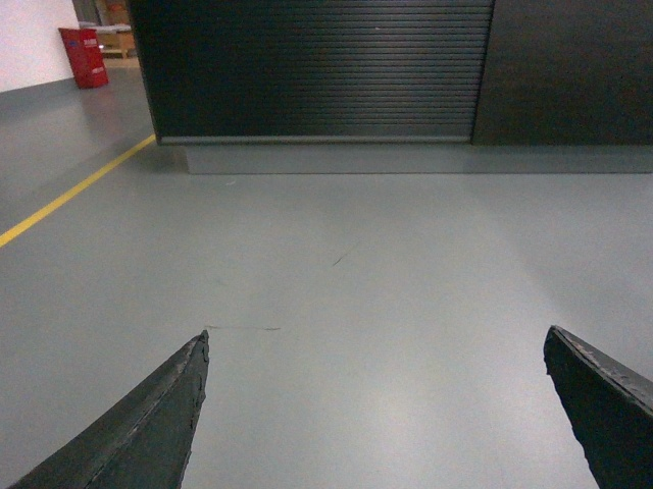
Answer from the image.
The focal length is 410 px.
Is the checkout @ x=317, y=66 located more distant from the camera compared to point x=193, y=327?
1. Yes 2. No
1. Yes
What depth does the camera see point x=401, y=122 at?
1. 9.5 feet 2. 5.5 feet
2. 5.5 feet
Can you see whether point x=266, y=417 or point x=284, y=87 is farther from the camera?
1. point x=284, y=87 2. point x=266, y=417
1. point x=284, y=87
For this image, is point x=465, y=467 less than 5 feet away from the camera?
1. Yes 2. No
1. Yes
Say the depth of point x=314, y=73.
1. 21.4 feet 2. 13.4 feet 3. 8.4 feet 4. 5.2 feet
4. 5.2 feet
does point x=434, y=470 exceed 4.2 feet in distance from the camera
1. Yes 2. No
2. No
How far do you reckon the checkout @ x=317, y=66 is from point x=314, y=73?
0.1 feet.
